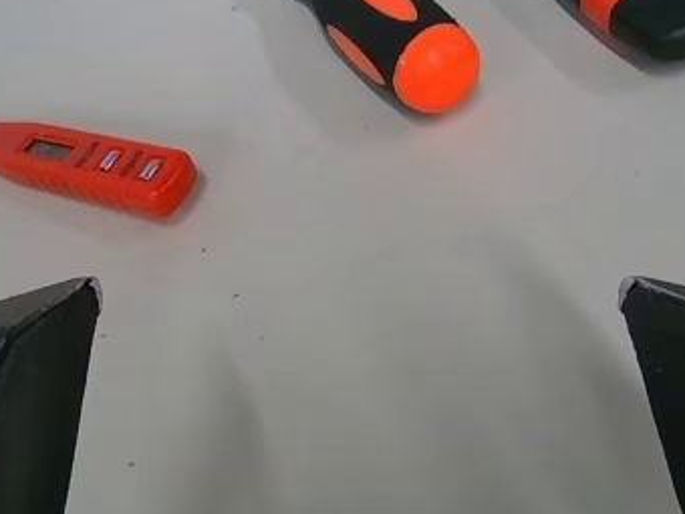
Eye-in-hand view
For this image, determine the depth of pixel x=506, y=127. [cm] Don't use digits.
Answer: Eighteen centimetres.
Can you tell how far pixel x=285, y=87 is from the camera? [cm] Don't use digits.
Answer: Twenty centimetres.
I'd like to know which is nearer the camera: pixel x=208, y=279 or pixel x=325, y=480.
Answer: Pixel x=325, y=480.
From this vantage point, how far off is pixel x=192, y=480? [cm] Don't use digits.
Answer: Fourteen centimetres.
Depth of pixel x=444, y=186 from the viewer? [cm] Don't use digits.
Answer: Seventeen centimetres.
